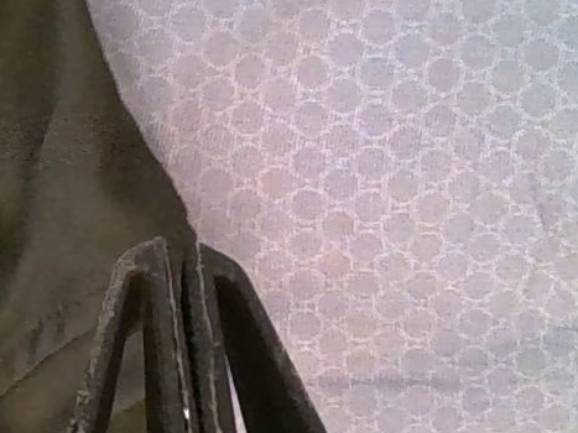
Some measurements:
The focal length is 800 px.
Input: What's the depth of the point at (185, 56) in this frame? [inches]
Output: roughly 6.5 in
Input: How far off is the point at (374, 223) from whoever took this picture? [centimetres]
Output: roughly 18.1 cm
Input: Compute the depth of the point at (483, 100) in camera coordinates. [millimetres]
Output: roughly 178 mm
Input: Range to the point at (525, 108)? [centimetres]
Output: roughly 17.9 cm
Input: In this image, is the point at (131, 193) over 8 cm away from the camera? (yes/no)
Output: yes
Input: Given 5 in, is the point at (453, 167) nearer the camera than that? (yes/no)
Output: no
